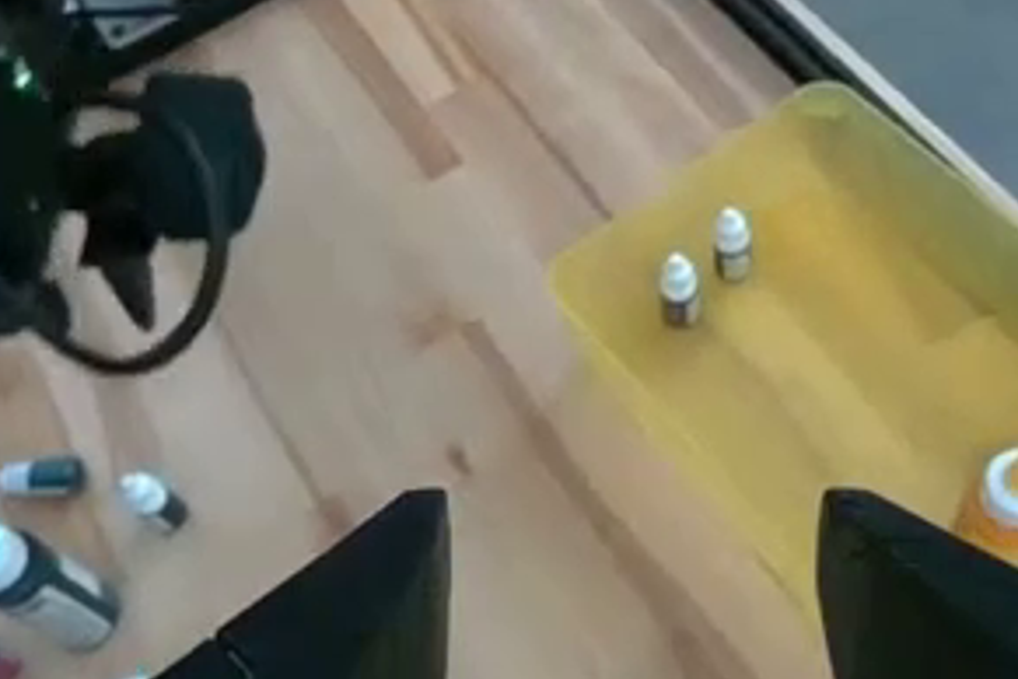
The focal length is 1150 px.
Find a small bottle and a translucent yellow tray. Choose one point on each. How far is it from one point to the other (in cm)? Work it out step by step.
Small bottle: pixel (22, 579), depth: about 48.4 cm
Translucent yellow tray: pixel (872, 365), depth: about 56.4 cm
Difference in the image plane: about 39.5 cm
Depth difference = 56.4 - 48.4 = 8.0 cm
Distance = sqrt(difference in the image plane^2 + depth difference^2) = sqrt(39.5^2 + 8.0^2) = 40.3 cm
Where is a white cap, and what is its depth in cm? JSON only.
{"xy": [676, 281], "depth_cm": 56.1}
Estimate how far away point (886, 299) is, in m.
0.581
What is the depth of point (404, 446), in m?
0.579
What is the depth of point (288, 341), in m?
0.622
